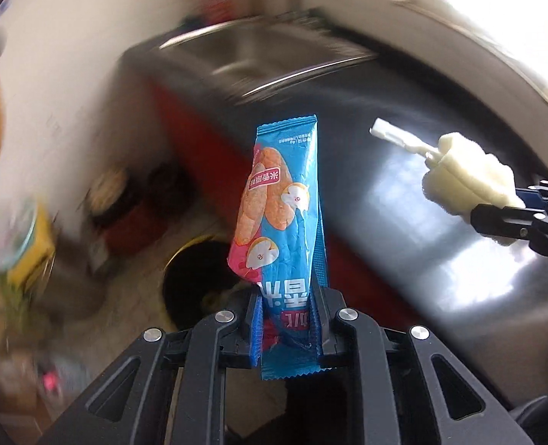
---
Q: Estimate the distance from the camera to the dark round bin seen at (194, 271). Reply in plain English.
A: About 58.5 cm from the camera.
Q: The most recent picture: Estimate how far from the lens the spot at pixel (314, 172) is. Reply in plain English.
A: Estimated at 11.5 cm.
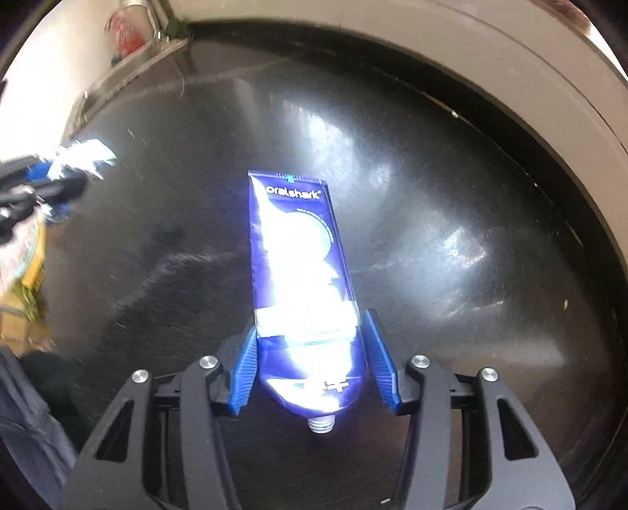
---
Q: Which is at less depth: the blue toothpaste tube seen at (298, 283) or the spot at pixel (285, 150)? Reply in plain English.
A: The blue toothpaste tube seen at (298, 283) is nearer.
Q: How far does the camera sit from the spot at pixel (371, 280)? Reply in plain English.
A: Estimated at 13.4 cm.
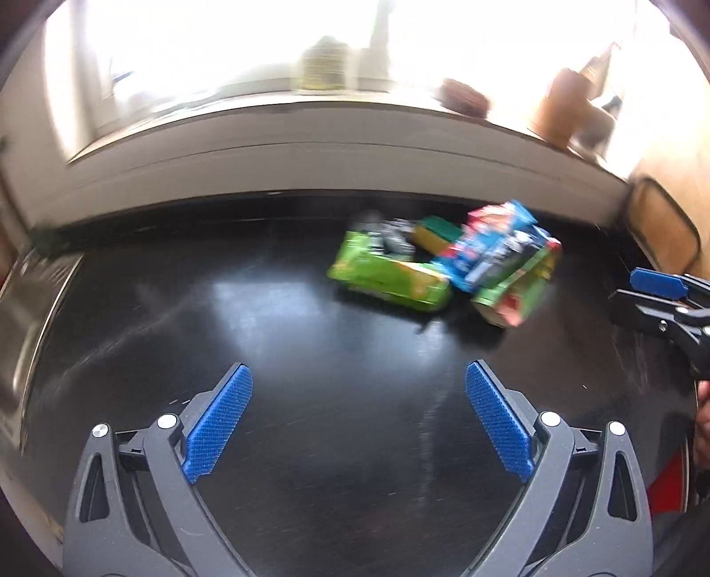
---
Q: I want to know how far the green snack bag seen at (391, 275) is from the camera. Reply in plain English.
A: About 28.2 cm.
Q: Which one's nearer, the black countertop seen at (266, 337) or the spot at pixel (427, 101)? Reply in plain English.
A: The black countertop seen at (266, 337) is nearer.
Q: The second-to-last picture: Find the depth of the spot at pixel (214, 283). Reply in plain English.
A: 14.1 cm from the camera.
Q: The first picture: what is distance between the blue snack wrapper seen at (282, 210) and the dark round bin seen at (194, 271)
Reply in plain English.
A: It's about 54.1 cm.
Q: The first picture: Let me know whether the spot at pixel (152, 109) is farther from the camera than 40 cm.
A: Yes.
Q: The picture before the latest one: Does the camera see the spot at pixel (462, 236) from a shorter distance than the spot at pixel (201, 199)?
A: Yes.
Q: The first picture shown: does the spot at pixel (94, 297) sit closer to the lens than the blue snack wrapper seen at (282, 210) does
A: No.
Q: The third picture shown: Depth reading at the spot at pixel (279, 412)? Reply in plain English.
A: 21.5 cm, roughly.
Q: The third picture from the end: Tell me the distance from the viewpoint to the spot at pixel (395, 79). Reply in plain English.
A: Approximately 38.5 cm.
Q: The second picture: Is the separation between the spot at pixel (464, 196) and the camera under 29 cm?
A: Yes.
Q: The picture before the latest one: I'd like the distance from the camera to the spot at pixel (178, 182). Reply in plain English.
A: The spot at pixel (178, 182) sits about 17.3 cm away.
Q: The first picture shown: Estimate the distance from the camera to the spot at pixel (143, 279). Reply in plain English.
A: 96.2 cm or so.
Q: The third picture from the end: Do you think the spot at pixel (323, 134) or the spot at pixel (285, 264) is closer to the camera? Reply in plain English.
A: The spot at pixel (285, 264) is nearer the lens.
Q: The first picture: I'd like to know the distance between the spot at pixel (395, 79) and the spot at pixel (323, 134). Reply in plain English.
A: It's about 28.9 cm.
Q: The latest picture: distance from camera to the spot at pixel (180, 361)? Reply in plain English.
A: 23.4 cm, roughly.
